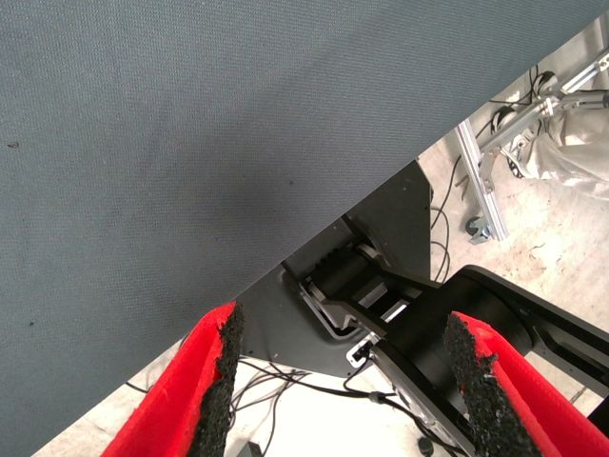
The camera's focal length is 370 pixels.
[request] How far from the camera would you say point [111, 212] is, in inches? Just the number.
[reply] 5.3
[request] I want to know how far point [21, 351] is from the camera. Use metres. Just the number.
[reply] 0.135
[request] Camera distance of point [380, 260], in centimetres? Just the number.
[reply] 80.7
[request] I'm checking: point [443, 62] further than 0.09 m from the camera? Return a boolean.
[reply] True
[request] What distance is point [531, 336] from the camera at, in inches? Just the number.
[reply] 16.9
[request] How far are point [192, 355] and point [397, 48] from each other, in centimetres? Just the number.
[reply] 14.7
